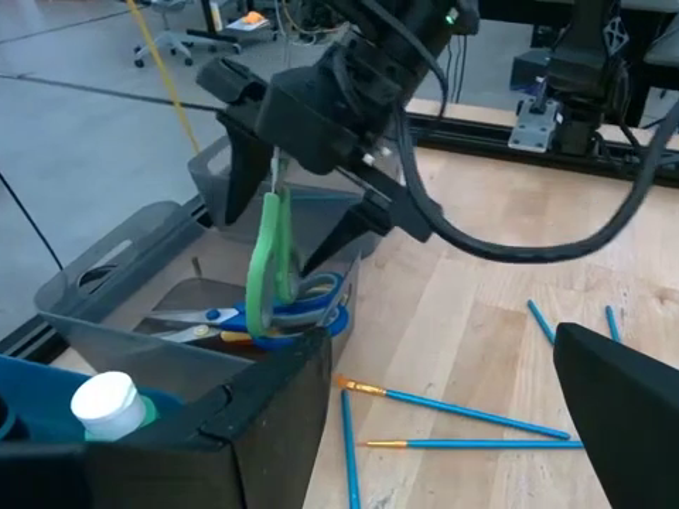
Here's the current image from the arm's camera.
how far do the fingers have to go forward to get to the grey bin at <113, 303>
26.3 centimetres in the pointing direction.
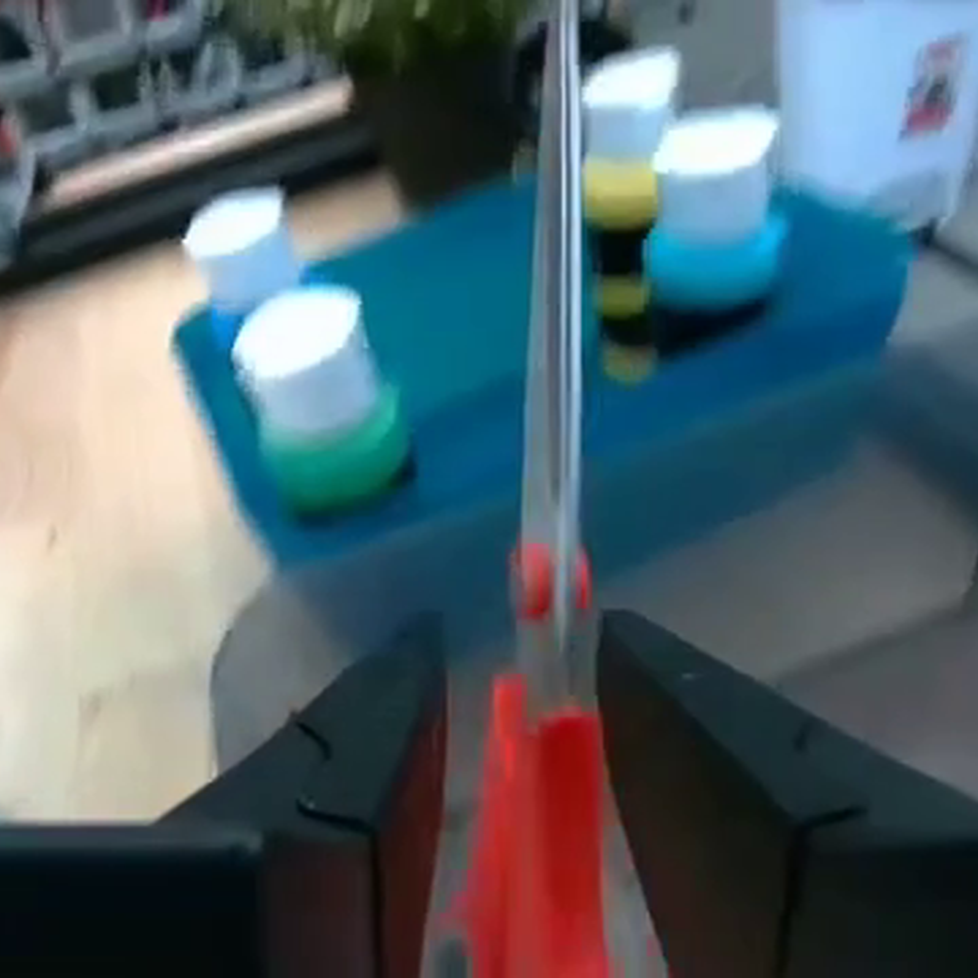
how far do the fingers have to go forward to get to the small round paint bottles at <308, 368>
8.0 centimetres in the pointing direction.
